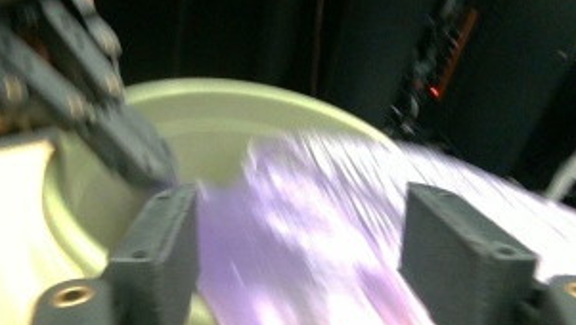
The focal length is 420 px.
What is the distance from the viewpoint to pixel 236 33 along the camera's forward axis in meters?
1.663

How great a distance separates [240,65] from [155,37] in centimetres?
38.7

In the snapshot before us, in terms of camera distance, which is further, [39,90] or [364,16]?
[364,16]

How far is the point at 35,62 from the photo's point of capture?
163 millimetres

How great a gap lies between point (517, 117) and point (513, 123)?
0.99 inches

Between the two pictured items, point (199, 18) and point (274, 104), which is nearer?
point (274, 104)

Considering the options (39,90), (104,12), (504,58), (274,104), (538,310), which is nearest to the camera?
(538,310)

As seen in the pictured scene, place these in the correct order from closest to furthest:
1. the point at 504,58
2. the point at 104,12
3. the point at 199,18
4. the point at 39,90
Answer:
1. the point at 39,90
2. the point at 104,12
3. the point at 199,18
4. the point at 504,58

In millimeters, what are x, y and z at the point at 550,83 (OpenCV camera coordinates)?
(917, -277, 1521)

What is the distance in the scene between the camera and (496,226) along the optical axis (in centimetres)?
7.8

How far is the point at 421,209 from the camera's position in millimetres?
91

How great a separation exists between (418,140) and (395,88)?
0.556m

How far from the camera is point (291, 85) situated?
177.3 cm

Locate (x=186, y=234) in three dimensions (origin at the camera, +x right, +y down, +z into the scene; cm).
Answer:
(-2.1, 1.5, 8.4)

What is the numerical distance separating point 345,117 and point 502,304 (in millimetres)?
249

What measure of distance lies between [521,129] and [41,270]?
5.563 ft

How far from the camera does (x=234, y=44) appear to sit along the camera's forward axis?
1691 millimetres

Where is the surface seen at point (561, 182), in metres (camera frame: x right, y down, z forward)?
(1.110, 0.084, 1.748)

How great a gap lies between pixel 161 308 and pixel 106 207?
19.9cm

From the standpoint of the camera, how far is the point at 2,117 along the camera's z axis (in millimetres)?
153

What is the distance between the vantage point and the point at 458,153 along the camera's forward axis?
6.556ft

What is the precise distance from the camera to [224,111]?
317 millimetres

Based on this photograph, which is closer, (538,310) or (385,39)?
(538,310)
